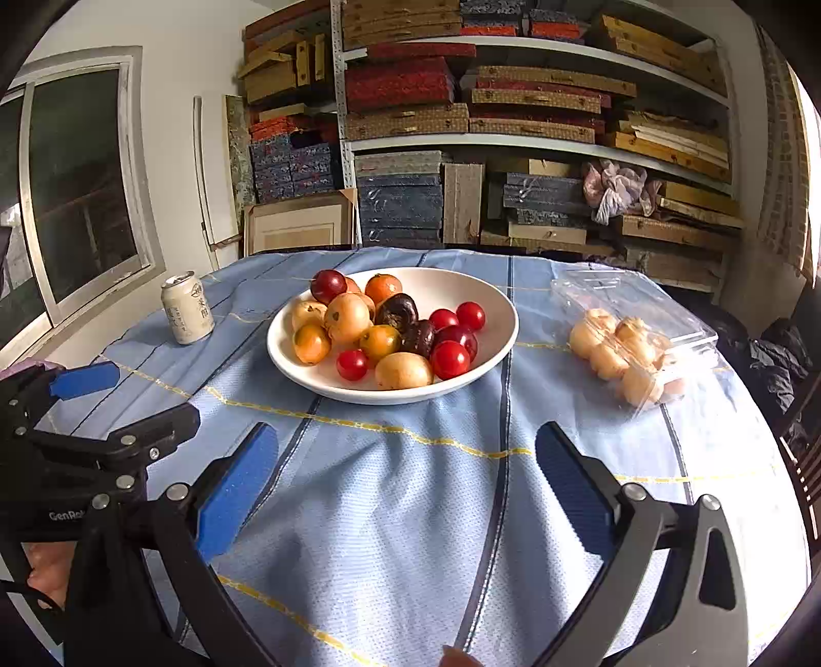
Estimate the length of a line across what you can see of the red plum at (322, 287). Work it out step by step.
True size ≈ 3.9 cm
Opposite edges: (312, 295), (342, 274)
Apparent size = √((342 − 312)² + (295 − 274)²) = 37 px
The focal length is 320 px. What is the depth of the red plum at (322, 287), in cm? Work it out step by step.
Depth = focal length × true size / apparent size = 320 × 3.9 / 37 = 33.7 cm
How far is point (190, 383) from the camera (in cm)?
29.4
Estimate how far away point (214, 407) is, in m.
0.26
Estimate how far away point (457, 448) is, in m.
0.21
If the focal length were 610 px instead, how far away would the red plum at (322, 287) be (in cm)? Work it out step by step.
Depth = focal length × true size / apparent size = 610 × 3.9 / 37 = 64.3 cm
